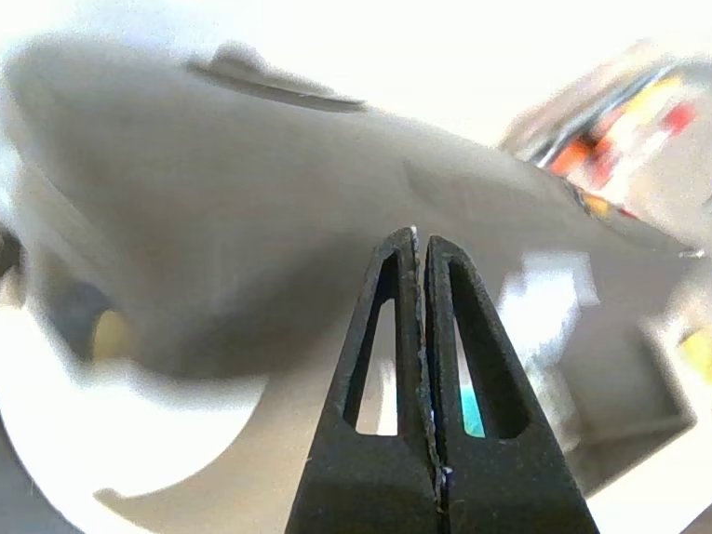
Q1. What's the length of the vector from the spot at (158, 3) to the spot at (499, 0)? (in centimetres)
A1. 31.9 cm

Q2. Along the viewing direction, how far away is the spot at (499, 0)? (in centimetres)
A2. 57.7 cm

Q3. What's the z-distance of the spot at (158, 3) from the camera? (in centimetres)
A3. 43.9 cm

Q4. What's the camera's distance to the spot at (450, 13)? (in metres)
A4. 0.571 m

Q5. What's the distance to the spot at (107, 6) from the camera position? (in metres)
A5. 0.425 m

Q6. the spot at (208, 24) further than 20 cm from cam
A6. yes

